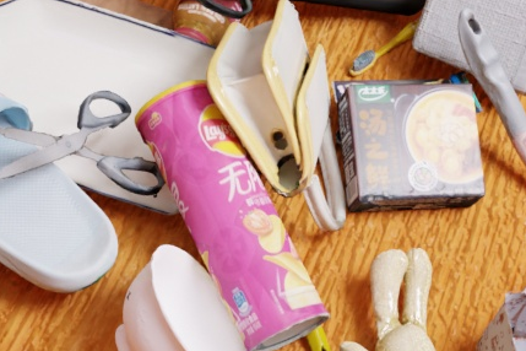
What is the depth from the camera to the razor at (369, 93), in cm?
101.5
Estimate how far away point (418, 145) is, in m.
0.947
